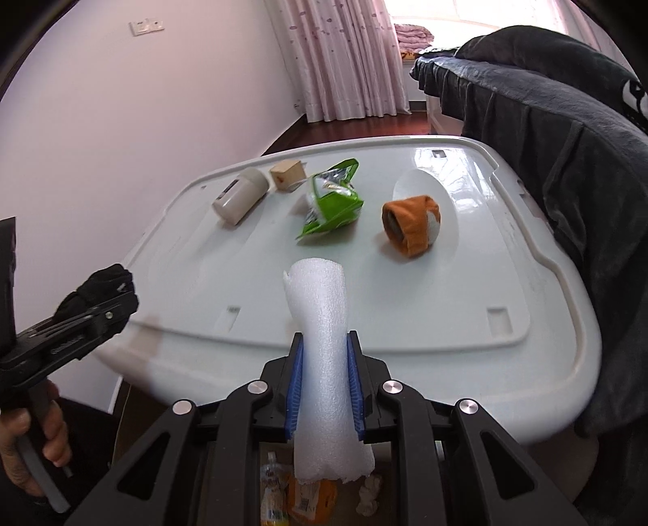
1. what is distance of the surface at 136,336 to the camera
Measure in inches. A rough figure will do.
The depth is 9 in.
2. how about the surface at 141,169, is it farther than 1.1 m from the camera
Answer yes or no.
No
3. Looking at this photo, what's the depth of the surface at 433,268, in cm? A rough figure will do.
Around 20 cm.
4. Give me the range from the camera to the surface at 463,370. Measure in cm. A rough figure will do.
I'd estimate 14 cm.
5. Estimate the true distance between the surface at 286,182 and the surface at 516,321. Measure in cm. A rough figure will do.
About 32 cm apart.
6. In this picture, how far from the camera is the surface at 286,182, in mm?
I'd say 325 mm.
